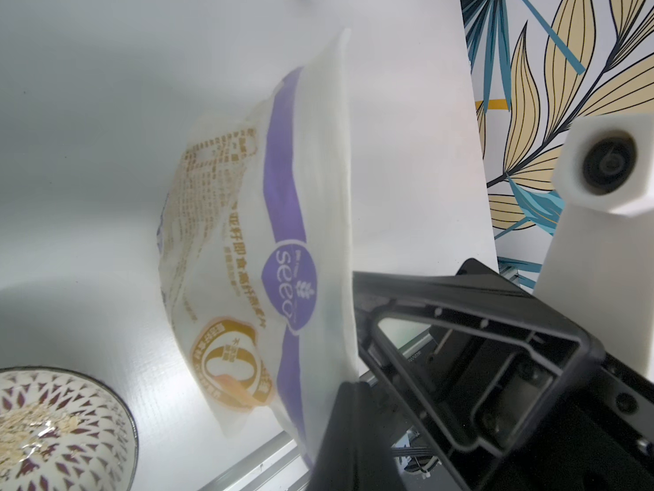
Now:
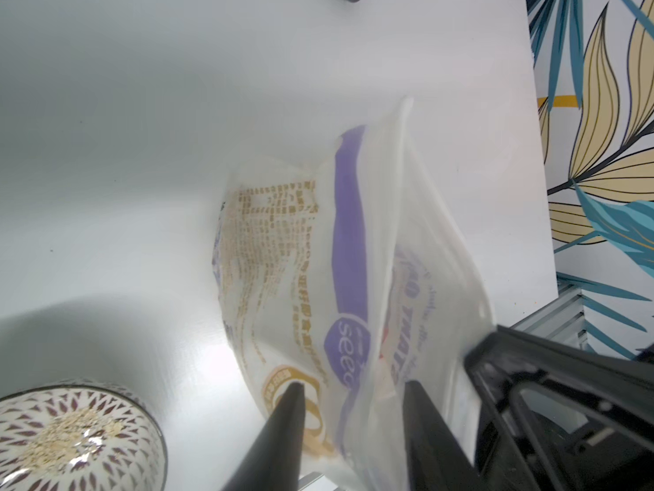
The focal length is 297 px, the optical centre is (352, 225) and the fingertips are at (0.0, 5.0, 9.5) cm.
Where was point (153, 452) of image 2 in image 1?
[118, 440]
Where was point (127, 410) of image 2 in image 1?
[86, 401]
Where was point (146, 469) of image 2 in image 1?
[110, 461]
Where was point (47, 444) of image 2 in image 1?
out of view
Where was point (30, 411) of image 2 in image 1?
out of view
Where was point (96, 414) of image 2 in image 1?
[48, 410]
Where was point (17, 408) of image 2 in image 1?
out of view
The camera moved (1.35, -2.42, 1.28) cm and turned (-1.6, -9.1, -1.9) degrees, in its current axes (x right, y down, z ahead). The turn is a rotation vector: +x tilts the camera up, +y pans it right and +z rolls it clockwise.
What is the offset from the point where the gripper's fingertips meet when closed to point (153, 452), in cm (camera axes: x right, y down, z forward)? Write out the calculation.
Match in image 1: (118, 440)
Lens distortion: small
With the camera's turn undone = (118, 440) rotated by (1.6, 9.1, 1.9) degrees = (184, 401)
Disparity in y = 401 - 452 = -51 px
Pixels from centre = 401 - 225 = 176 px
Depth = (focal length * move down - pixels from centre * move ahead) / disparity = (297 * (-2.42) - 176 * 1.28) / (-51) = (-718.74 - 225.28) / (-51) = -944.02 / (-51) = 18.5 cm
Right of the camera ≈ -12.4 cm
Down from the camera ≈ 13.3 cm
From the fingertips = (right, down, depth) - fingertips = (-12.4, 13.3, 18.5) - (0.0, 5.0, 9.5) = (-12.4, 8.3, 9.0) cm
If I closed now, would that point be between the fingertips? no
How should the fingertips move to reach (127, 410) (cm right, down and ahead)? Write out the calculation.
Match in image 1: (86, 401)
Lens distortion: small
With the camera's turn undone = (86, 401) rotated by (1.6, 9.1, 1.9) degrees = (159, 364)
Disparity in y = 364 - 410 = -46 px
Pixels from centre = 364 - 225 = 139 px
Depth = (focal length * move down - pixels from centre * move ahead) / disparity = (297 * (-2.42) - 139 * 1.28) / (-46) = (-718.74 - 177.92) / (-46) = -896.66 / (-46) = 19.5 cm
Right of the camera ≈ -14.8 cm
Down from the camera ≈ 11.4 cm
From the fingertips = (right, down, depth) - fingertips = (-14.8, 11.4, 19.5) - (0.0, 5.0, 9.5) = (-14.8, 6.4, 10.0) cm
If I closed now, would that point be between the fingertips? no
